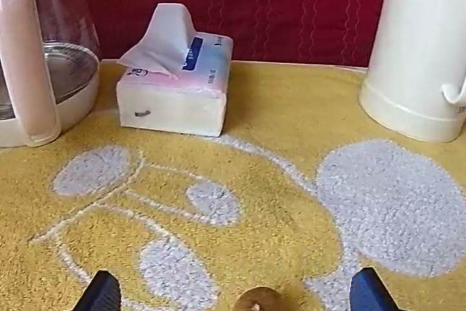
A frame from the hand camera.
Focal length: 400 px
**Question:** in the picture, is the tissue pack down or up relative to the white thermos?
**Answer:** down

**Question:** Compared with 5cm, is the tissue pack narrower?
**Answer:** nope

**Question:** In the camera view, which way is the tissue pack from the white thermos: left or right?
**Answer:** left

